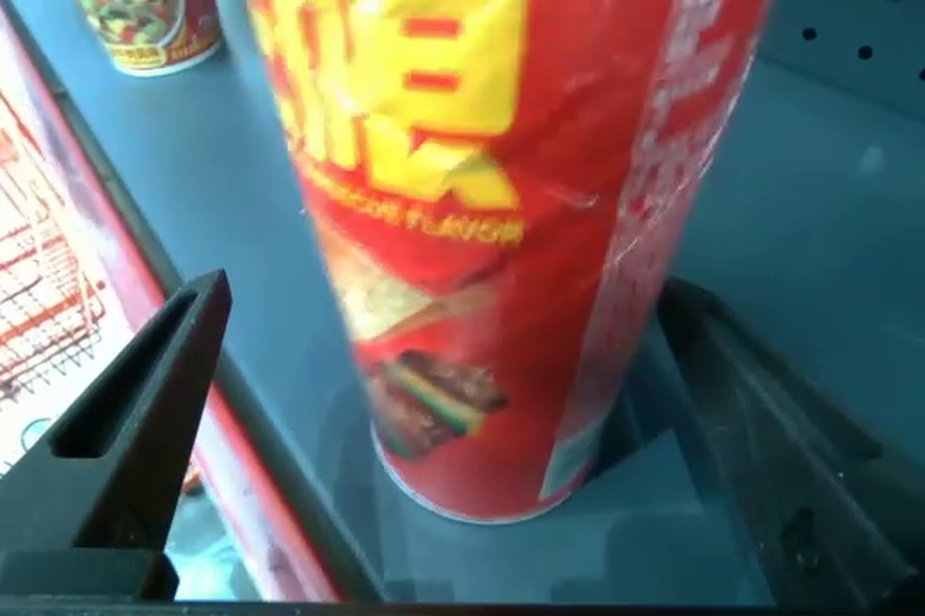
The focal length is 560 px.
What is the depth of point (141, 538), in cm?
8.0
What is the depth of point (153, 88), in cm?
30.5
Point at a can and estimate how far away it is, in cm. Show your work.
Pixel: (158, 33)
Edges: (100, 38), (221, 38)
Apparent size = 221 - 100 = 121 px
True size ≈ 6.2 cm
Distance = focal length · true size / apparent size = 560 · 6.2 / 121 = 28.7 cm
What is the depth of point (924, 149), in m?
0.216
